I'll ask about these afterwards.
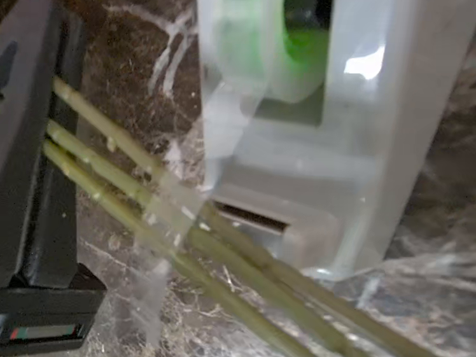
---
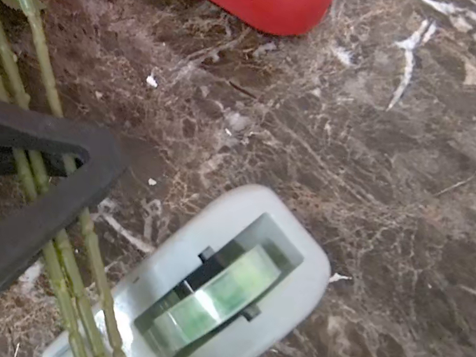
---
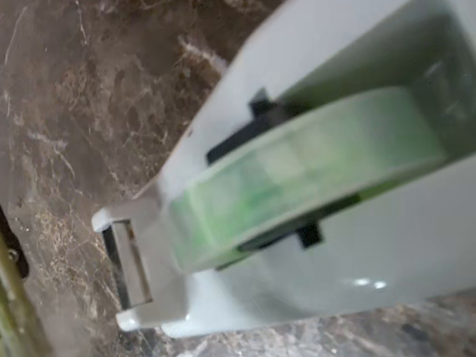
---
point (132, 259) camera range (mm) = 128
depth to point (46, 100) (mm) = 231
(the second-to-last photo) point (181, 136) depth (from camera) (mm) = 239
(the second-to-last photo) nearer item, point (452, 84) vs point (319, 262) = point (319, 262)
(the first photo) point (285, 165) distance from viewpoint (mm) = 134
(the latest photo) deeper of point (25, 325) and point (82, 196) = point (82, 196)
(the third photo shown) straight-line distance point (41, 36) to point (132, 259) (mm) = 166
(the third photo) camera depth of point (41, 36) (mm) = 234
